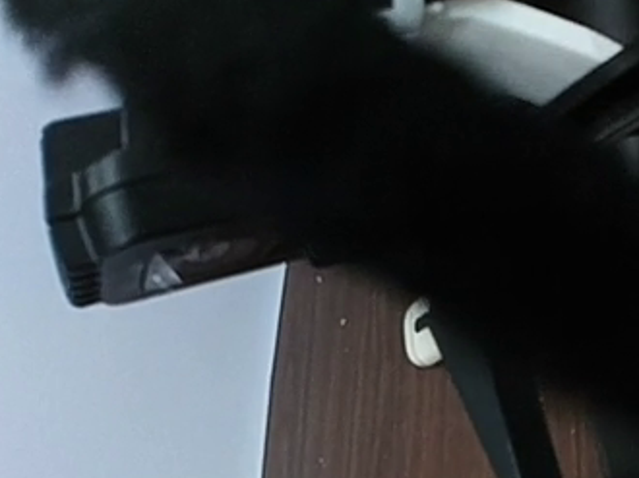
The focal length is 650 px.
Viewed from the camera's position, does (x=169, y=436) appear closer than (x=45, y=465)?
No

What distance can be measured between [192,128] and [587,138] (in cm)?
6.5

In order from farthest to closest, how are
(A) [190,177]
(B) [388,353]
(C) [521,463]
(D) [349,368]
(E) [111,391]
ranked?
(E) [111,391], (D) [349,368], (B) [388,353], (C) [521,463], (A) [190,177]

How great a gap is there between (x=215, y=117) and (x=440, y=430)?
1.389 feet

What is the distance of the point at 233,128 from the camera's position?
8.2 centimetres

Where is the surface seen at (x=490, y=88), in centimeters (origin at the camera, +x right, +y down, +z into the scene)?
(2.9, -2.6, 10.7)

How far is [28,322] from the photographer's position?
0.68m

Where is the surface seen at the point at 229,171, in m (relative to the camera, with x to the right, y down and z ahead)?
(-0.011, -0.008, 0.081)

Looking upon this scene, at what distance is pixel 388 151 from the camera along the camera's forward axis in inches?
3.53

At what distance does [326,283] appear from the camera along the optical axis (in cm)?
69.6

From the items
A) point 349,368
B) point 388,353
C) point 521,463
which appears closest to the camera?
point 521,463

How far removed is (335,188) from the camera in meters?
0.09

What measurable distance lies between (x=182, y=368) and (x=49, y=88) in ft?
1.26

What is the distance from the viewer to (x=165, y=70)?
0.261ft

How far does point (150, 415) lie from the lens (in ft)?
2.31

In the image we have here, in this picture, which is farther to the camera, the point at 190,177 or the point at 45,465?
the point at 45,465

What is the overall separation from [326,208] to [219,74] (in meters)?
0.02

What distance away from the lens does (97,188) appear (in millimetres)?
77

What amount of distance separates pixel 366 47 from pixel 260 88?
0.057 ft

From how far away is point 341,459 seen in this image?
569 millimetres

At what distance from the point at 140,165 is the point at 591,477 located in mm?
336

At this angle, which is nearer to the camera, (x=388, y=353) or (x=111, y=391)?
(x=388, y=353)

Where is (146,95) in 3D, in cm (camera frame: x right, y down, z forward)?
(-2.2, -1.8, 7.9)
